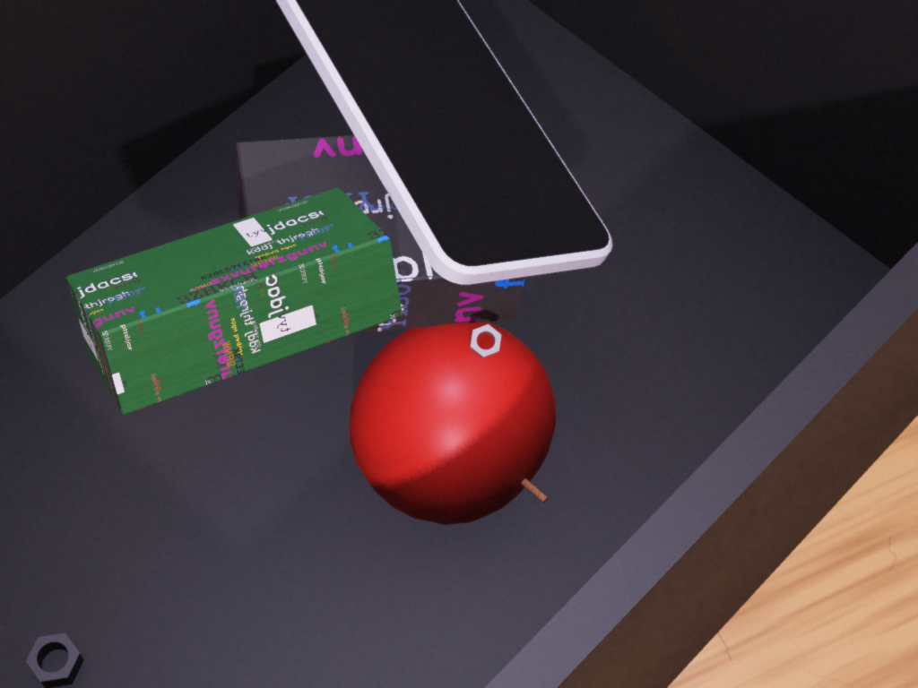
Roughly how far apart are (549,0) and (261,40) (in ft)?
0.409

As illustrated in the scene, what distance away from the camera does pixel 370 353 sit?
0.654 m

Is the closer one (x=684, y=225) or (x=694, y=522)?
(x=694, y=522)

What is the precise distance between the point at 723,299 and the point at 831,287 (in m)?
0.043

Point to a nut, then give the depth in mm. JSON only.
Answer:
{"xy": [47, 648], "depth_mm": 594}

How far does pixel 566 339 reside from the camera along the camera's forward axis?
0.657 m

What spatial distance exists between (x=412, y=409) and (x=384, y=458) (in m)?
0.021

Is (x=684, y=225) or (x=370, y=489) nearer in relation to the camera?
(x=370, y=489)

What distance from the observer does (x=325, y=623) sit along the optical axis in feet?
1.980

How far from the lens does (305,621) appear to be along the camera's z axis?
1.981ft

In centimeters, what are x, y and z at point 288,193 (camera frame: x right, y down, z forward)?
(-5.8, -5.1, 57.8)

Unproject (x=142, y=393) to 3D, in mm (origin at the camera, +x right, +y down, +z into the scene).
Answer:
(-93, 15, 504)

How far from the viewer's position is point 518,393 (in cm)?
57.3

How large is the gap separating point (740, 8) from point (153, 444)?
27.0cm

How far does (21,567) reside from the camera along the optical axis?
0.613m

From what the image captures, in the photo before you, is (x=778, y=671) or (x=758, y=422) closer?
(x=758, y=422)

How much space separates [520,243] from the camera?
560 millimetres

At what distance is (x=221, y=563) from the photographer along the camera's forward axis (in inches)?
24.18
